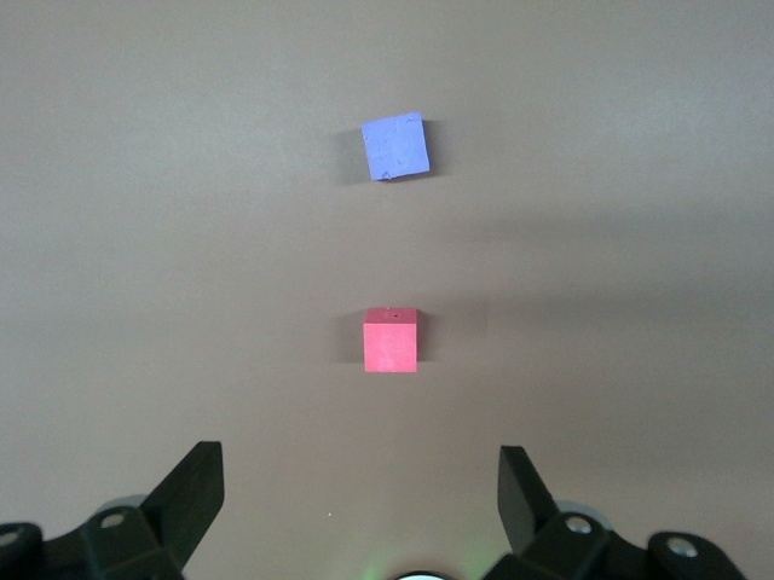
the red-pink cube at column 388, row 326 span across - 5.9 cm
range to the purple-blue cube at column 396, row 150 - 47.9 cm
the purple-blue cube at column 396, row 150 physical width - 5.9 cm
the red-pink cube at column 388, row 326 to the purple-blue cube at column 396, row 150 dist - 19.0 cm
